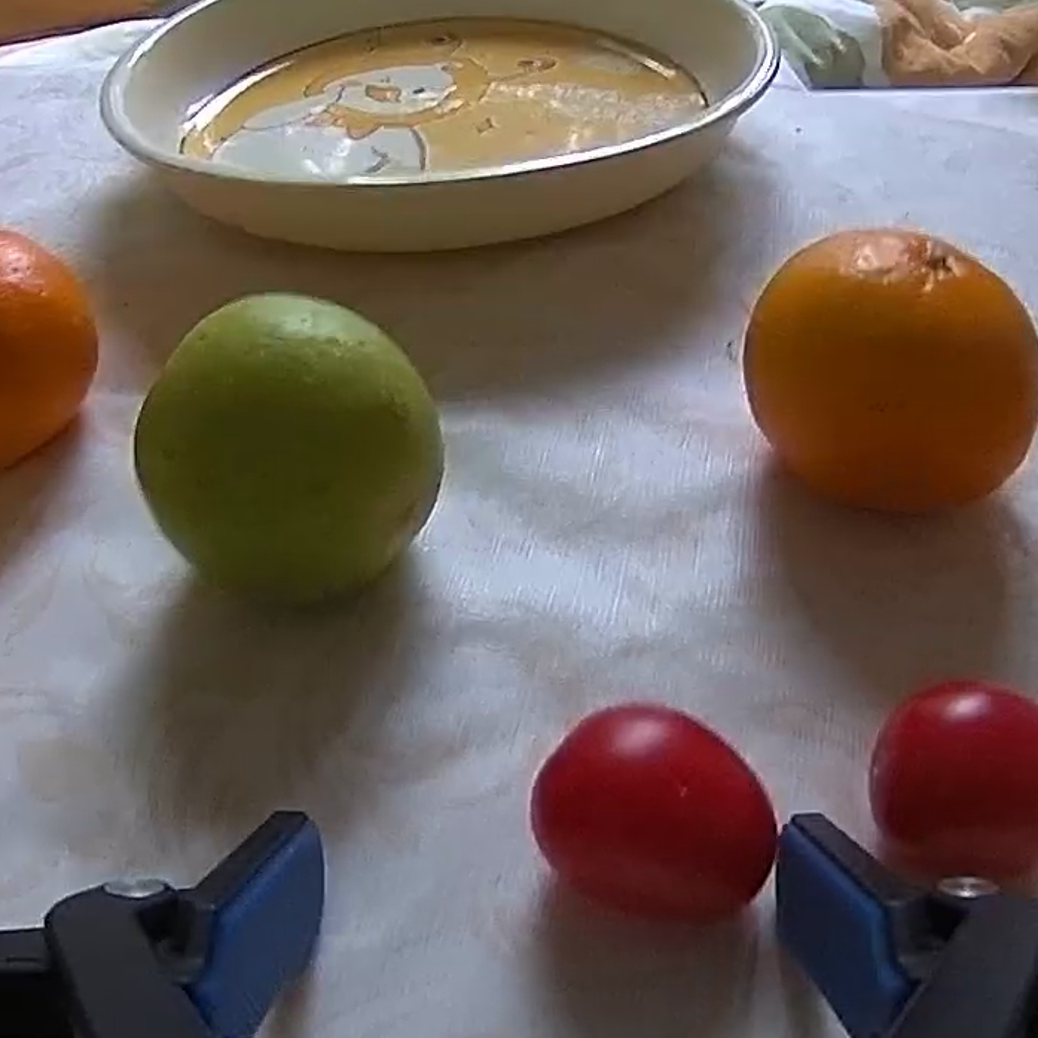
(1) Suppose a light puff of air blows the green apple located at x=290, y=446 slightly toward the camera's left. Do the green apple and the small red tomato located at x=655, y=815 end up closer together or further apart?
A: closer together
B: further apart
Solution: B: further apart
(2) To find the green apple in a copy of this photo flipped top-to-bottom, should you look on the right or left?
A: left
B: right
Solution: A: left
